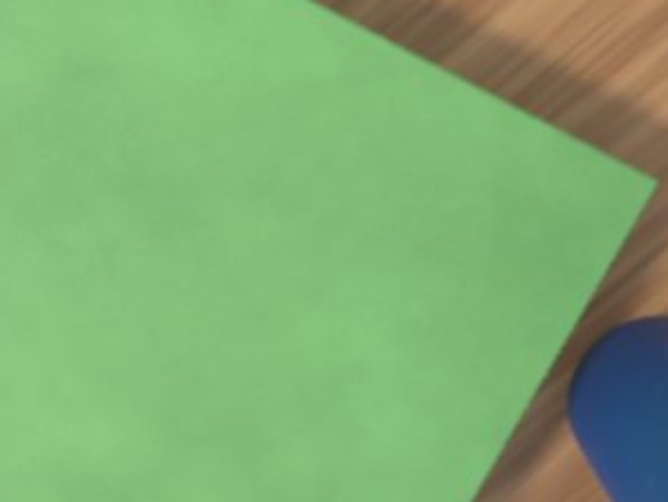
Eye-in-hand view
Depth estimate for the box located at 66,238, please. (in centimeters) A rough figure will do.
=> 25
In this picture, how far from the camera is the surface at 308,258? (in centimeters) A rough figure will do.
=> 26
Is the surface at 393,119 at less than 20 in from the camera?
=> yes
